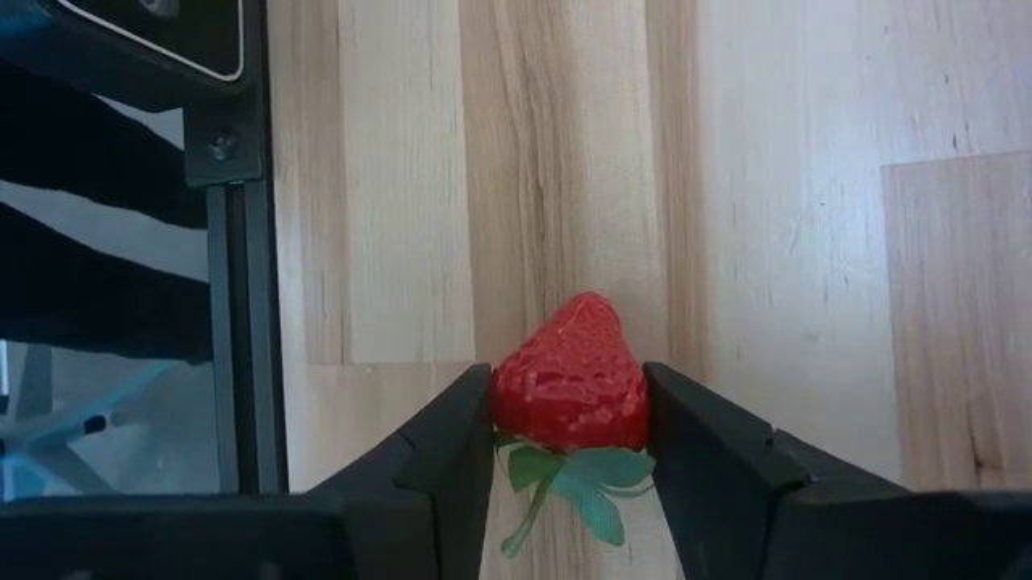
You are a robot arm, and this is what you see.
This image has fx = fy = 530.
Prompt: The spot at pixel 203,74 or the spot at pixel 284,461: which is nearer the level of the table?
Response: the spot at pixel 284,461

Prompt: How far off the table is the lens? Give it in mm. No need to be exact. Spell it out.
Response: one hundred eighteen millimetres

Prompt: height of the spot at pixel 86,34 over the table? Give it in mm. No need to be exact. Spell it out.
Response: forty-six millimetres

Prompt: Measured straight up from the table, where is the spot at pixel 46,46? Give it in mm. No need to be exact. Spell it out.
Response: forty-seven millimetres

